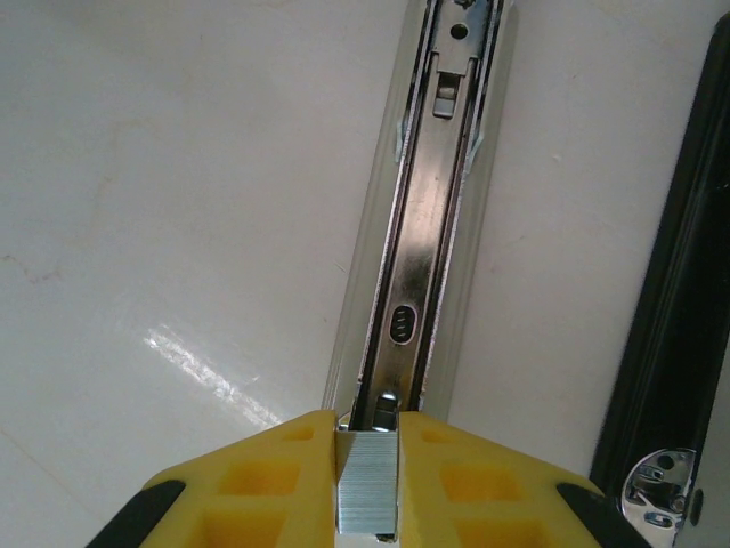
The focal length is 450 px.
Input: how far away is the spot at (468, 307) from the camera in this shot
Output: 13.2 cm
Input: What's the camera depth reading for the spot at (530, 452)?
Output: 12.9 cm
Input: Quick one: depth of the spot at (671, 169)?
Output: 12.6 cm
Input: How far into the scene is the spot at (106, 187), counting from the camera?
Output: 14.7 cm
